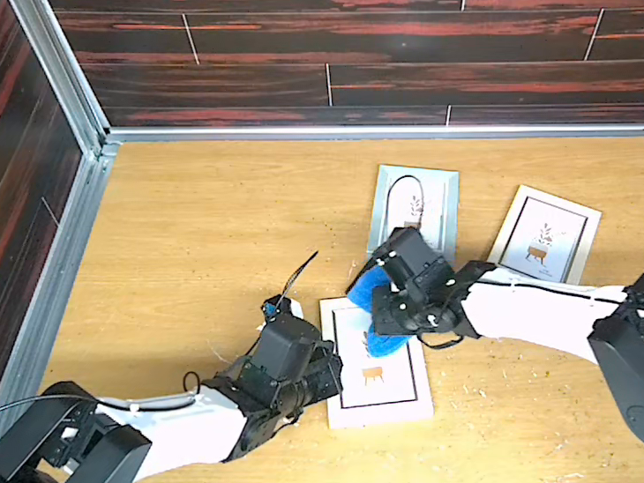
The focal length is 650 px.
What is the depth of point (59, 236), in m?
1.143
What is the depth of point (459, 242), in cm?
106.2
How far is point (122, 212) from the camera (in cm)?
112.5
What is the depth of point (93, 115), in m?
1.219
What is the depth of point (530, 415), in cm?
89.1
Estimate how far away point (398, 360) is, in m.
0.926
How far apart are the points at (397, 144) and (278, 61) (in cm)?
26.8
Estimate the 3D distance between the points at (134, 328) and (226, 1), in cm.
52.6
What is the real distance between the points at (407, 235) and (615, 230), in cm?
48.8
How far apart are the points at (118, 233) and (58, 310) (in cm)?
15.8
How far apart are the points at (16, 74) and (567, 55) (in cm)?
89.9
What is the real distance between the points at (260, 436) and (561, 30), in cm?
79.1
